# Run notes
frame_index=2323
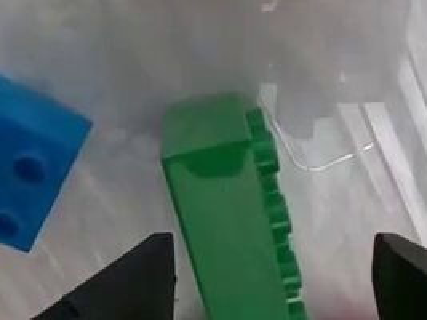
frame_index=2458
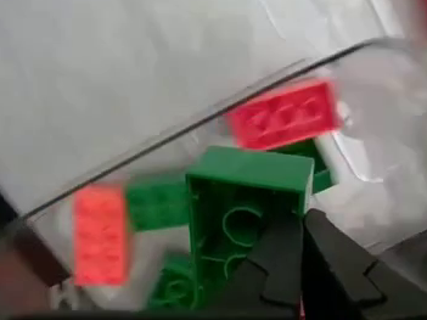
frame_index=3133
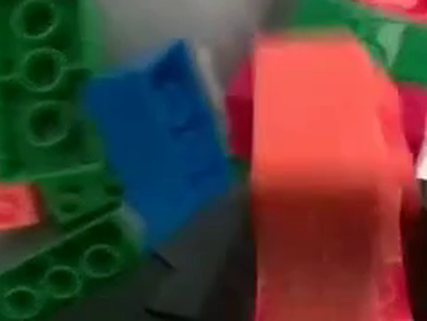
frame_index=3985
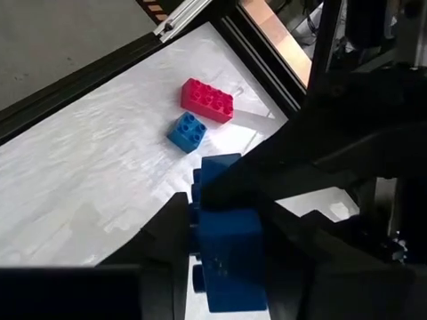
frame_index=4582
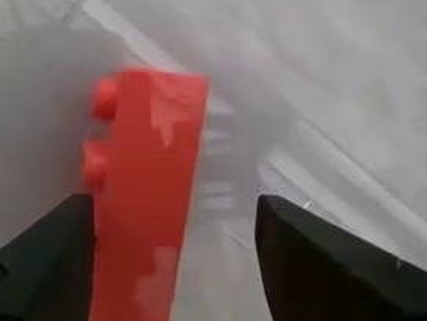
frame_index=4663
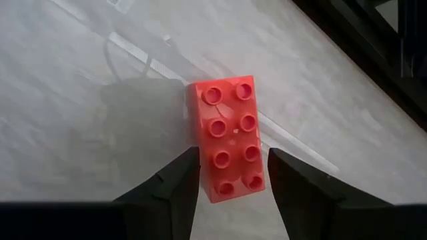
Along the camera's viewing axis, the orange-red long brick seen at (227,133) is 0.106 metres out.
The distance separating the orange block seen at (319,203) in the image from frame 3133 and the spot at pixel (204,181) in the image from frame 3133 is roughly 0.097 metres.
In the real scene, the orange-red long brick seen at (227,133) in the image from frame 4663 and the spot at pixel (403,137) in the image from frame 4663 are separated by 0.159 metres, point to point.
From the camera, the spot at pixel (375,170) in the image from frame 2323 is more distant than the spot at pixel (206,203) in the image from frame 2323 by 0.035 metres.
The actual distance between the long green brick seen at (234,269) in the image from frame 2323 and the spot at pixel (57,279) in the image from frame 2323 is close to 0.066 metres.
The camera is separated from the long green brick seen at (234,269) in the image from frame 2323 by 0.118 metres.
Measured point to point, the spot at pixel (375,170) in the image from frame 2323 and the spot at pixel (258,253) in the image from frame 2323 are 0.050 metres apart.
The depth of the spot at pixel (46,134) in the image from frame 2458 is 0.278 metres.
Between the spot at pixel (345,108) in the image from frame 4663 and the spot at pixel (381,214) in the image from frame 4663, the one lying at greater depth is the spot at pixel (345,108) in the image from frame 4663.
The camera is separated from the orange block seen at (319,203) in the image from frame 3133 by 0.090 metres.
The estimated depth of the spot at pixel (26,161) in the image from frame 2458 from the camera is 0.284 metres.
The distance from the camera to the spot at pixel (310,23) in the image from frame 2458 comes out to 0.248 metres.
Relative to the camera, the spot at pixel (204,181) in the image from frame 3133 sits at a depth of 0.185 metres.
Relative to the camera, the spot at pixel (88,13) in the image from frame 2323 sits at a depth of 0.128 metres.
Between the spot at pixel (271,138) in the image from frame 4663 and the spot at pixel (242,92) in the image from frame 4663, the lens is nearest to the spot at pixel (242,92) in the image from frame 4663.
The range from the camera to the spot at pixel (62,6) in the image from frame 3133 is 0.185 metres.
